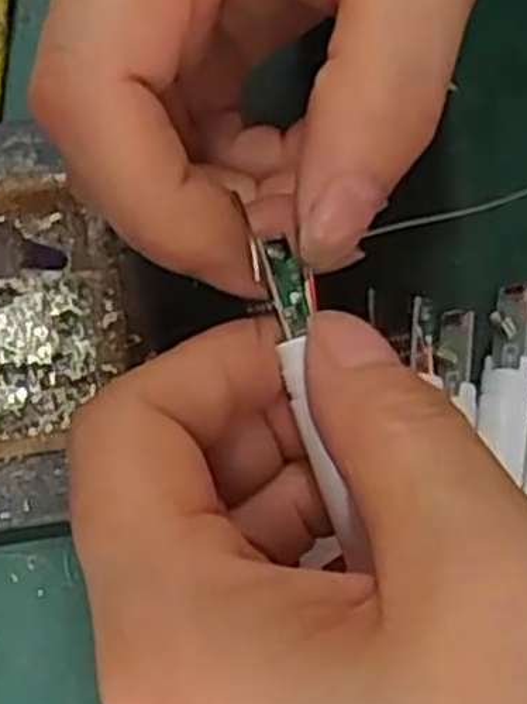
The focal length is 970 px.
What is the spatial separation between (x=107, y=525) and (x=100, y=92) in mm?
65

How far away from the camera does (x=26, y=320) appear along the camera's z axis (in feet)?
0.741

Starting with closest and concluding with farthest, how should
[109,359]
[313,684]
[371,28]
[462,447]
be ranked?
[313,684], [462,447], [371,28], [109,359]

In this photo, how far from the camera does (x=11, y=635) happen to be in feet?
0.694

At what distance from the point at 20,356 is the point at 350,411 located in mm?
105

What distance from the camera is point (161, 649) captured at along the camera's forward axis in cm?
11.7

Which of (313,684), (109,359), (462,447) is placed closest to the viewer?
(313,684)

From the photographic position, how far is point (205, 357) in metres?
0.157

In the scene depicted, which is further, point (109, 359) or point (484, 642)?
point (109, 359)

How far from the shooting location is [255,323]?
0.167 meters

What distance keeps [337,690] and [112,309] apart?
0.424 feet

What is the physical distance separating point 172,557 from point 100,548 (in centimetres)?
1.1

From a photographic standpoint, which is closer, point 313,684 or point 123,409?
point 313,684

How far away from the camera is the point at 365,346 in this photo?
15.7 cm

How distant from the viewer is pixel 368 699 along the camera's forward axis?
0.111 m

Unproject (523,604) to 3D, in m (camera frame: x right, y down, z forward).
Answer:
(0.032, 0.031, 0.117)

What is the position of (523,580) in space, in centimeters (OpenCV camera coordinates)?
(3.2, 2.8, 12.0)

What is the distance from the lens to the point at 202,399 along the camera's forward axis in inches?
6.03

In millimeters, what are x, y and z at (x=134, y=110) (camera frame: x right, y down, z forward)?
(-20, -36, 149)

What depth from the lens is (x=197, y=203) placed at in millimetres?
154

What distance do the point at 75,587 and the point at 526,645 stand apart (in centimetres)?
12.6

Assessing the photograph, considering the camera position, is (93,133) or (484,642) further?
(93,133)

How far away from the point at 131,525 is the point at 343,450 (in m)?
0.034
